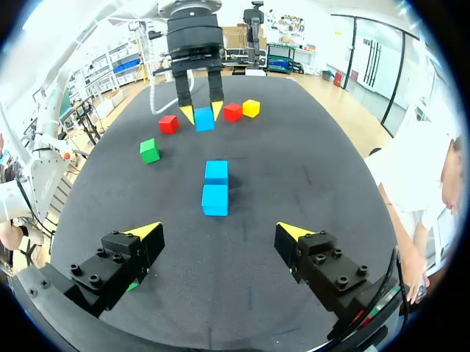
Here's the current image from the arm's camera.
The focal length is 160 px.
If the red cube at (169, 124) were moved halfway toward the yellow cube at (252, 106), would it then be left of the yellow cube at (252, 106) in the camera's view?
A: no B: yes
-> B: yes
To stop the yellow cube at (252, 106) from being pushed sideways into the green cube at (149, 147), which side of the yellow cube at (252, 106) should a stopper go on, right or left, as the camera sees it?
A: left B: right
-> A: left
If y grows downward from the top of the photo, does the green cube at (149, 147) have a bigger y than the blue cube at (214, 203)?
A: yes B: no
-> B: no
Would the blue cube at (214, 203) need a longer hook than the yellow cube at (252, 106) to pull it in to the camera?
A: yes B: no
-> B: no
